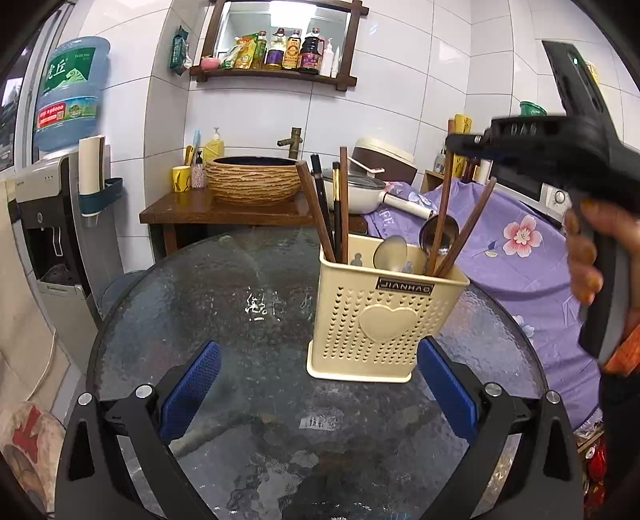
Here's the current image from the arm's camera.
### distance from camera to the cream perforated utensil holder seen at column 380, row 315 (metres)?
~0.219 m.

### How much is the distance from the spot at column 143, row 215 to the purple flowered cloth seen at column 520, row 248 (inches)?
~50.7 in.

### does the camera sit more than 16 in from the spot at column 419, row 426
No.

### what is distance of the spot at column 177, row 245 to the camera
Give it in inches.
~30.3 in.

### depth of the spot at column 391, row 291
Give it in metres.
~0.204 m.

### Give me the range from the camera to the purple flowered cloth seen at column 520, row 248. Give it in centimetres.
~62.7 cm.

